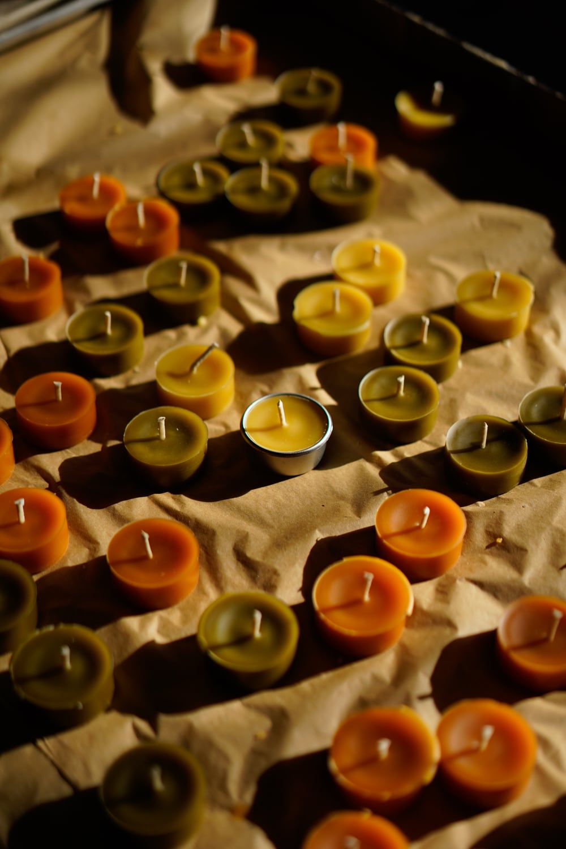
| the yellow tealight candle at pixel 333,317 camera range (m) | 0.672 |
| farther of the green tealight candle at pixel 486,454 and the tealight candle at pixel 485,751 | green tealight candle |
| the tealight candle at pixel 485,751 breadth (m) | 0.040 |
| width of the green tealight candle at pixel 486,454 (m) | 0.037 |
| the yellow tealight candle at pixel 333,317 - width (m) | 0.038 |
